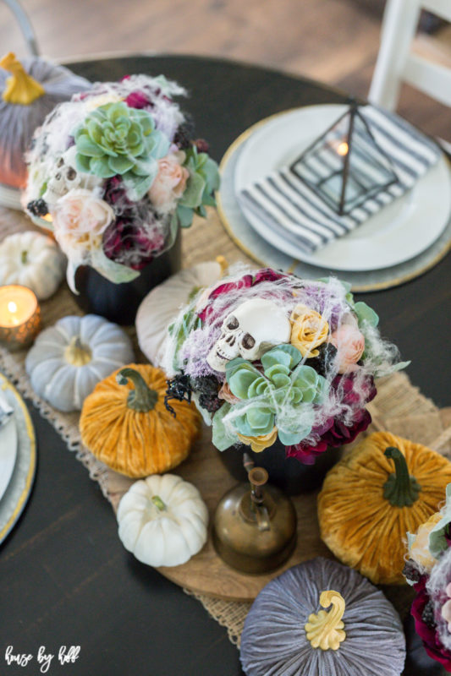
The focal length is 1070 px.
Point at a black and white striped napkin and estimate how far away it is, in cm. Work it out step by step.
Location: (314, 211)
Endpoints: (266, 223), (431, 140)
Size in the image = sqrt((431 - 266)^2 + (223 - 140)^2) = 185 px
Physical size: about 23.5 cm
Distance = focal length * physical size / size in the image = 1070 * 23.5 / 185 = 135.9 cm
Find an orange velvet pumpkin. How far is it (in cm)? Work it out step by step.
Location: (137, 422)
Endpoints: (90, 395), (188, 453)
Size in the image = sqrt((188 - 90)^2 + (453 - 395)^2) = 114 px
Physical size: about 12.2 cm
Distance = focal length * physical size / size in the image = 1070 * 12.2 / 114 = 114.5 cm
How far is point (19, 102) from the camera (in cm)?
129.9
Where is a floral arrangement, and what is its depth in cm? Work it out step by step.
Location: (277, 362)
Endpoints: (166, 346), (404, 365)
Size in the image = sqrt((404 - 166)^2 + (365 - 346)^2) = 239 px
Physical size: about 22.5 cm
Distance = focal length * physical size / size in the image = 1070 * 22.5 / 239 = 100.7 cm
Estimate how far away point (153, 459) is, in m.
1.139
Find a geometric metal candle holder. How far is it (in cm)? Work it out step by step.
Location: (346, 164)
Endpoints: (334, 210), (358, 105)
Size in the image = sqrt((358 - 334)^2 + (210 - 105)^2) = 108 px
Physical size: about 14.1 cm
Distance = focal length * physical size / size in the image = 1070 * 14.1 / 108 = 139.7 cm
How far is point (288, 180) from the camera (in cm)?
138.4
